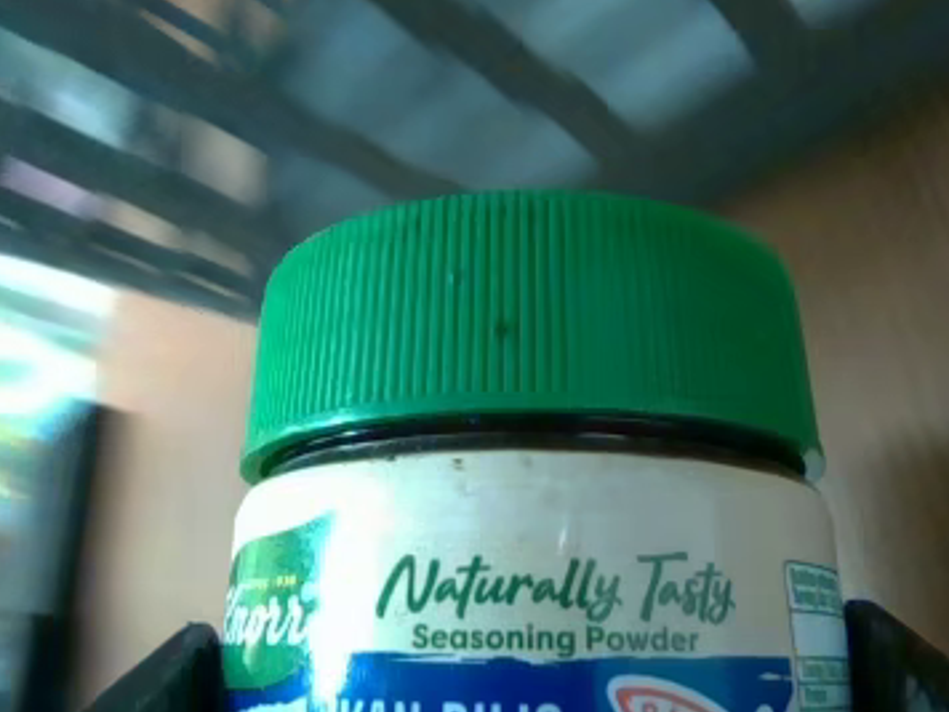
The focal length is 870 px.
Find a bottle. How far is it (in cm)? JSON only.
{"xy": [537, 649], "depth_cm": 6.8}
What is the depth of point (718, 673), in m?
0.071
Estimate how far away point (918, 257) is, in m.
0.164
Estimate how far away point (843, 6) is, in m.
0.148
